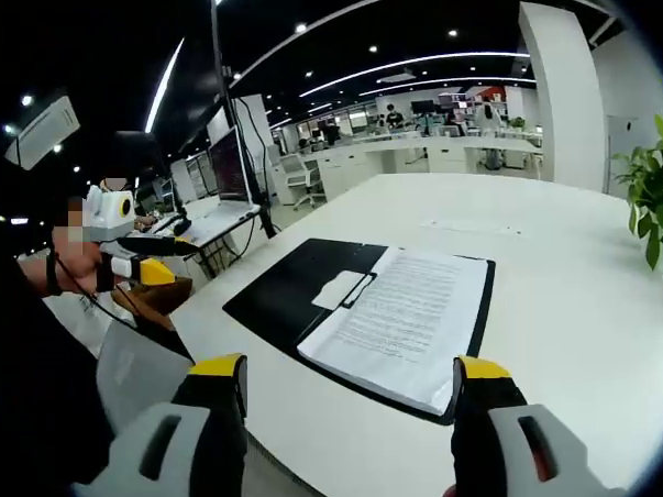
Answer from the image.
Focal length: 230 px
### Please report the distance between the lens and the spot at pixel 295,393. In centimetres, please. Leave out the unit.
25.8

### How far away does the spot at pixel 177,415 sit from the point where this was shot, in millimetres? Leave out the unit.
70

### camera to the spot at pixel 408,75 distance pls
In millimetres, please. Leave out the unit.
4526

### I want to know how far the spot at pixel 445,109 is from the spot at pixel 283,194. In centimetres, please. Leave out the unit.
381.8

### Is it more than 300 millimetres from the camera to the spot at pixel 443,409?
nope

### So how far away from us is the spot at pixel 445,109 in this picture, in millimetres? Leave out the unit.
3877

